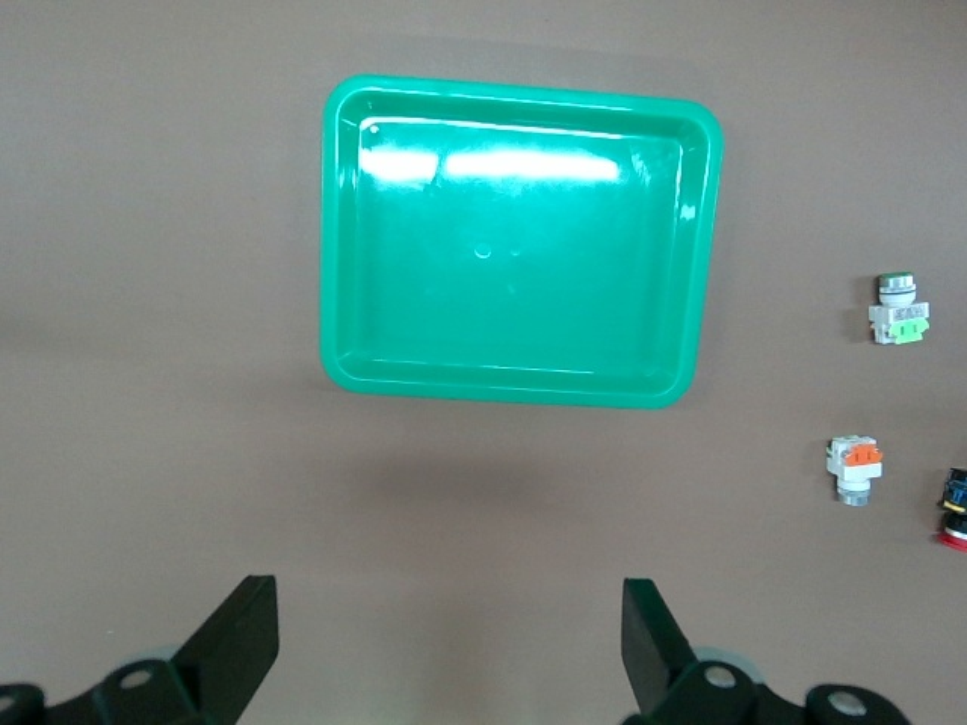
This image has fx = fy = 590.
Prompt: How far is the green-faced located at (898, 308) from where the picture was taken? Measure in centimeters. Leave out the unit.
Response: 52.3

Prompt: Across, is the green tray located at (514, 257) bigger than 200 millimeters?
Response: Yes

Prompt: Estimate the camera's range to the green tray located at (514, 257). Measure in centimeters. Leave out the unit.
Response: 52.3

